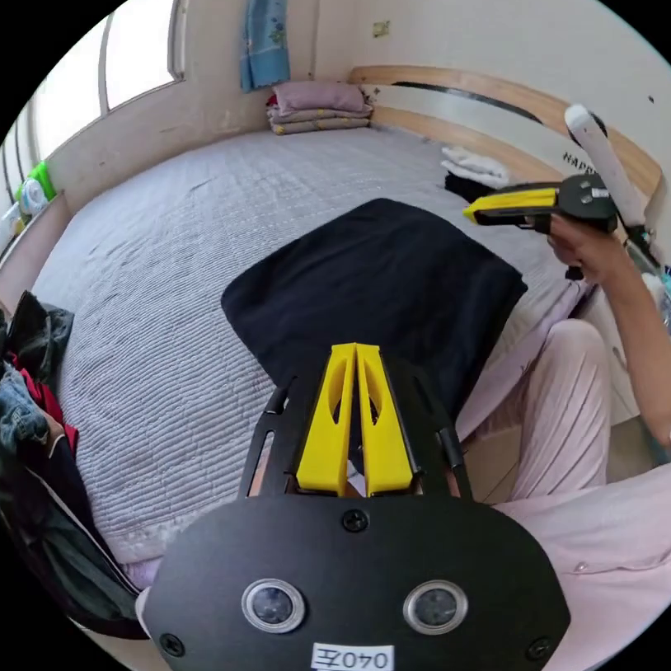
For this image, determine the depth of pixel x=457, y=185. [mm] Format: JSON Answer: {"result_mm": 686}
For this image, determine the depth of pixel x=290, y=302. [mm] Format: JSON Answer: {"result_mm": 316}
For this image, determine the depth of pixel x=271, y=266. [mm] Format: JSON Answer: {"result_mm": 345}
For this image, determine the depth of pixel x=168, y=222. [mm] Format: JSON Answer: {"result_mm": 641}
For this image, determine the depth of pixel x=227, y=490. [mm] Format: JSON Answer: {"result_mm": 244}
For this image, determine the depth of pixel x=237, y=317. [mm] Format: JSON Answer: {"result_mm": 322}
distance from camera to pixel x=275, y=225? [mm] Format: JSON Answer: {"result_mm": 574}
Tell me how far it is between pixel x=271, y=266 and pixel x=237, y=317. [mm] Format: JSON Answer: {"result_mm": 93}
